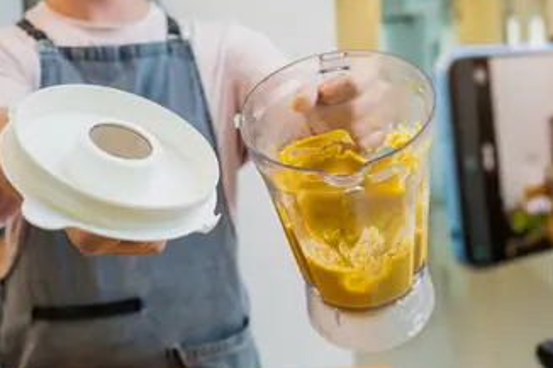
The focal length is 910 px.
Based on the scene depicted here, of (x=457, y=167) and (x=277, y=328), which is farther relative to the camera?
(x=277, y=328)

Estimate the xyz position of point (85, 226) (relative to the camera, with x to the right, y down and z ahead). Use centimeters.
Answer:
(-9, 2, 43)

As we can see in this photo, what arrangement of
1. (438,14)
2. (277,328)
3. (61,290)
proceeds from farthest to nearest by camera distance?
(438,14), (277,328), (61,290)

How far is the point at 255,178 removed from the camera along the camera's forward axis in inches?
89.4

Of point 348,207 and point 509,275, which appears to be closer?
point 348,207

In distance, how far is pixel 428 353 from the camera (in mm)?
2841

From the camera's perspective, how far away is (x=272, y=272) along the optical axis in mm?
2342

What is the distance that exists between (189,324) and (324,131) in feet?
1.32

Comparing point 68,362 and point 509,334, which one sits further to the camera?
point 509,334

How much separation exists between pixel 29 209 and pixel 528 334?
281 centimetres

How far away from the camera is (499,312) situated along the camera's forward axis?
3353 millimetres

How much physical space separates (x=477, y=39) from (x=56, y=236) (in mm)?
4212

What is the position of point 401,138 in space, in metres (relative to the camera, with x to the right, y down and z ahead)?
(0.07, -0.02, 0.49)

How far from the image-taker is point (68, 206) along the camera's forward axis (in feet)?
1.41

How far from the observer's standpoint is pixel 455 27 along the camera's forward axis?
4840mm

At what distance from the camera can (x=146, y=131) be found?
478mm

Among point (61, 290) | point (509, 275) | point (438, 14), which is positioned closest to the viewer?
point (61, 290)

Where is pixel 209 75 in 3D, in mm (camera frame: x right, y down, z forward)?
(-63, -102, 855)

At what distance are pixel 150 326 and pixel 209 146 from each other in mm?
384

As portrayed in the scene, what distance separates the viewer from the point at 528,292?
11.9ft

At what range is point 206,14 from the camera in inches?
93.0

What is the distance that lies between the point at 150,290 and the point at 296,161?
388 millimetres

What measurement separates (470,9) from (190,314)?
4.05 metres
